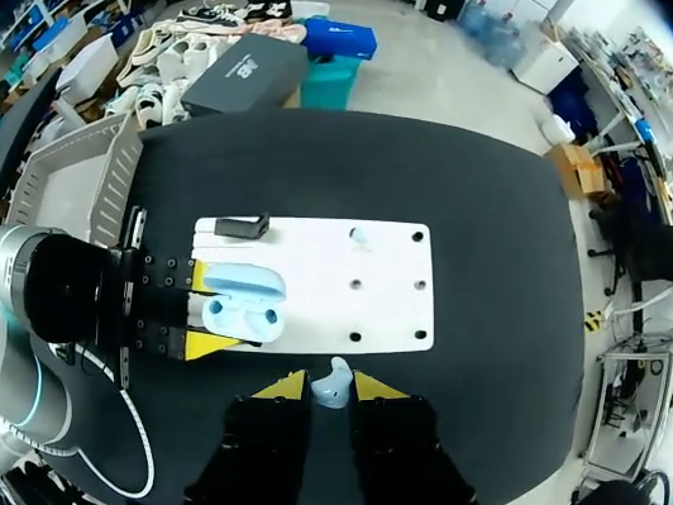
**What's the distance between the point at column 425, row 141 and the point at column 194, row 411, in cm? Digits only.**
50.9

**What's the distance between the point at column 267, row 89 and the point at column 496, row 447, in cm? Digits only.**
86.1

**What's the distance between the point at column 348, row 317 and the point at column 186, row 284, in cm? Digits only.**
19.3

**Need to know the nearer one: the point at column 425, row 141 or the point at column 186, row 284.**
point at column 186, row 284

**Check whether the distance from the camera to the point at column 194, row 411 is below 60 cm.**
Yes.

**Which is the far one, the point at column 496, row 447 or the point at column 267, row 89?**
point at column 267, row 89

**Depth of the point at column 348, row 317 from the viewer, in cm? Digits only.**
29.7

